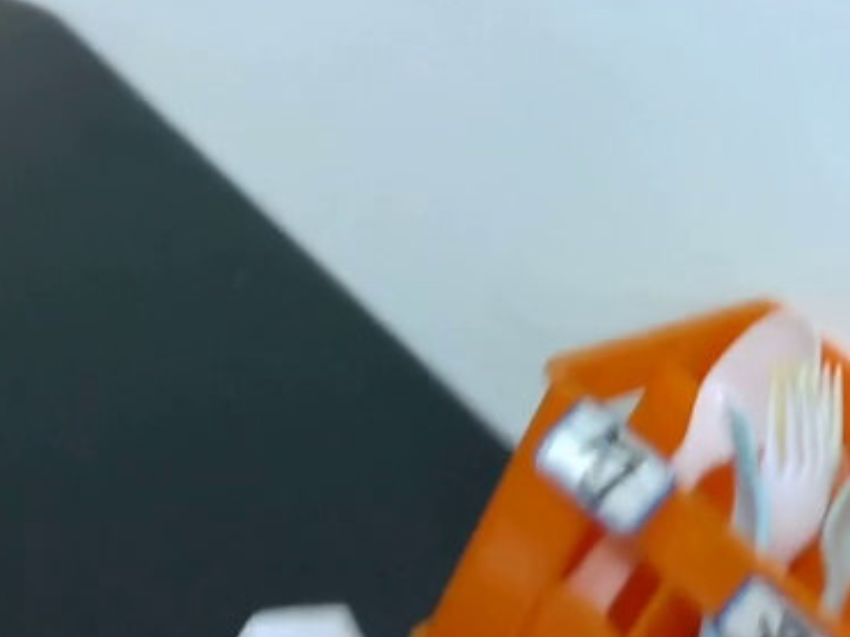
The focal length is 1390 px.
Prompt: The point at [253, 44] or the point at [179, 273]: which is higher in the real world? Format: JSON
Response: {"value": "point at [253, 44]"}

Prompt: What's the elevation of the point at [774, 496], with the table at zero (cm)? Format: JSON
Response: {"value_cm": 13.5}

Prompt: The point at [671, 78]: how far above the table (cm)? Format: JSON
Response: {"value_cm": 17.6}

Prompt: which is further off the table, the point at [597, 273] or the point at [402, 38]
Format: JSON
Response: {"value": "point at [402, 38]"}

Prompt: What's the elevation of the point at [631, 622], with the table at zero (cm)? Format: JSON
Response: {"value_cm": 7.5}

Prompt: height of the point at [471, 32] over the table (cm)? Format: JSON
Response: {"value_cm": 14.2}

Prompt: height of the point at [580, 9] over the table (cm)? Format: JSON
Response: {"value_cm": 17.7}

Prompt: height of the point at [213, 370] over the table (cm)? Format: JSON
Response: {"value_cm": 0.0}

